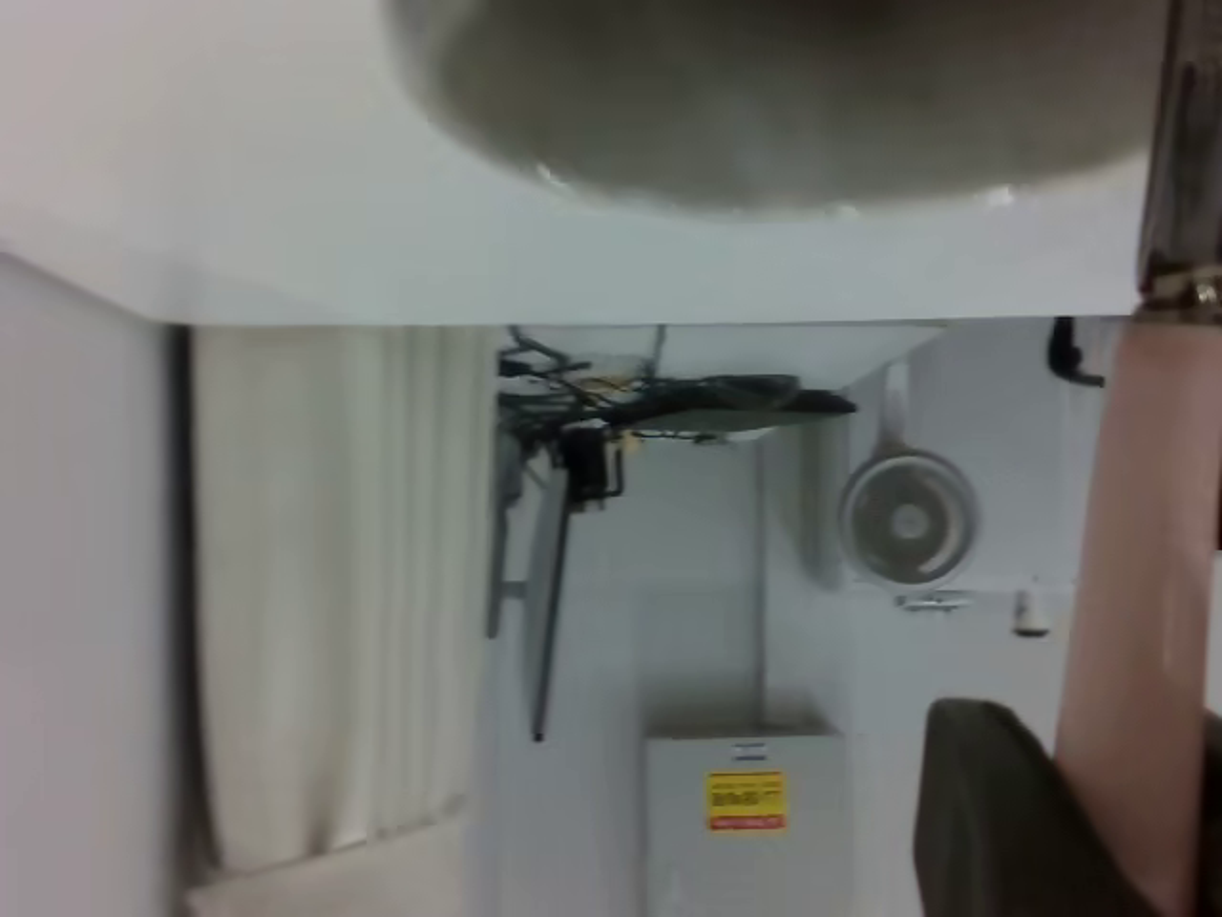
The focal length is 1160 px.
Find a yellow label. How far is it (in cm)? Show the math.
Position in the image: (745, 801)
Edge pixels: (707, 802), (785, 802)
Span in pixels = 785 - 707 = 78 px
Actual span: about 15.2 cm
Distance = focal length * actual span / span in pixels = 1160 * 15.2 / 78 = 226.1 cm
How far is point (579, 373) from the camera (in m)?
1.249
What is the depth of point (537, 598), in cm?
167.2
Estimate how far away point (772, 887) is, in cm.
226.8
